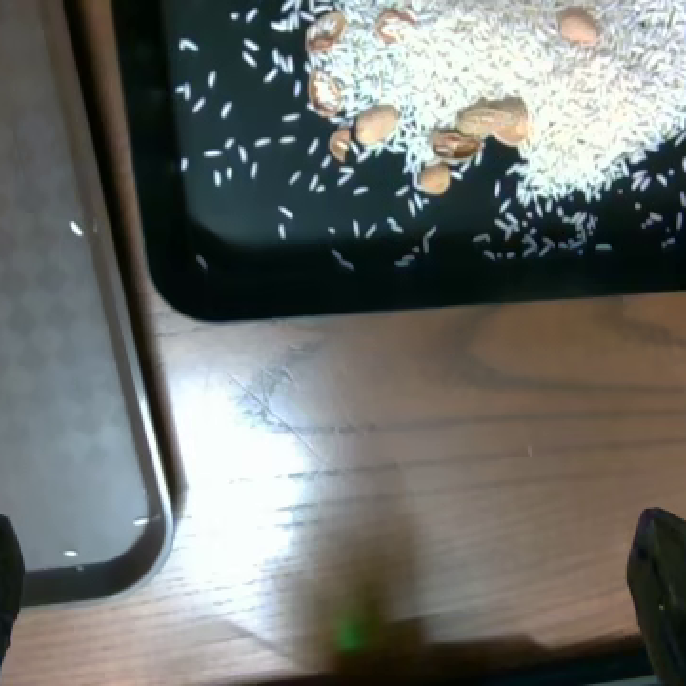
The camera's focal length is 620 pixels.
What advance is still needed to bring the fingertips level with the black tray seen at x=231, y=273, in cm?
18.9 cm
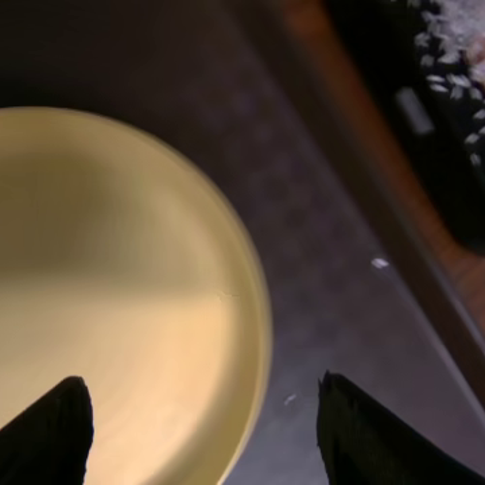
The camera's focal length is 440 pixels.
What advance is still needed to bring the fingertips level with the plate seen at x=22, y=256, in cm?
9.7 cm
